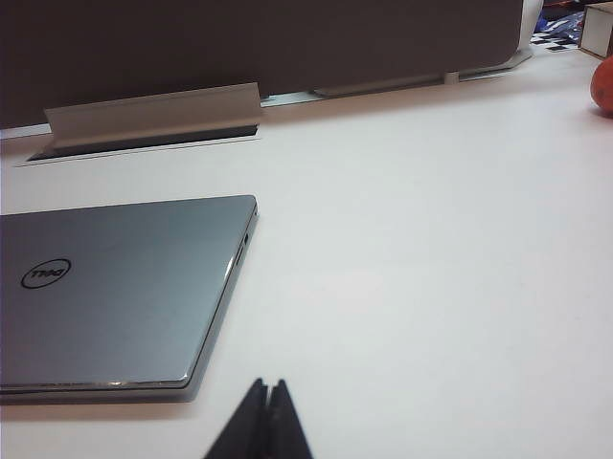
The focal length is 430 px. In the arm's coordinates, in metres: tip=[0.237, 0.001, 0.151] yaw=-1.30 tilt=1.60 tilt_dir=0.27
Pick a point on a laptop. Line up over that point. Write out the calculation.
Laptop: pixel (116, 291)
Going straight down, the gripper lands: below the picture
Offset right in the picture: about -0.164 m
Offset up in the picture: about 0.204 m
Picture right, in the arm's axes = (cos(yaw), sin(yaw)) = (cos(-1.30), sin(-1.30)) = (0.267, -0.964)
Picture up, in the arm's axes = (-sin(yaw), cos(yaw)) = (0.964, 0.267)
Move = offset right * picture right + offset up * picture up = -0.164 * (0.267, -0.964) + 0.204 * (0.964, 0.267) = (0.153, 0.213) m
Goal = tip + move = (0.237, 0.001) + (0.153, 0.213) = (0.390, 0.214) m
Length of the move = sqrt(0.153^2 + 0.213^2) = 0.262 m
Lined up already (within 0.02 m)? 0.262 >= 0.02, so no
